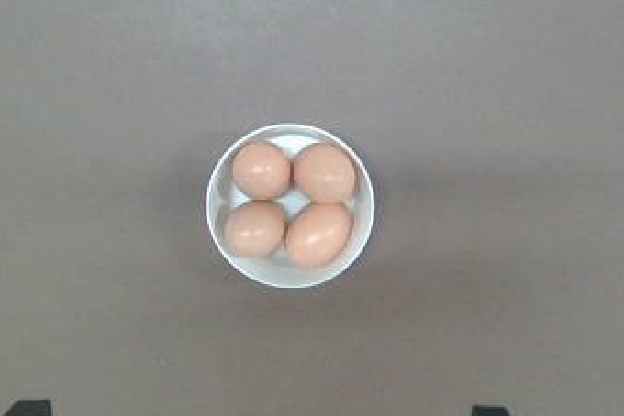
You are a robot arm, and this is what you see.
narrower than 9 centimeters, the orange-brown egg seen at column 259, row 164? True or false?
True.
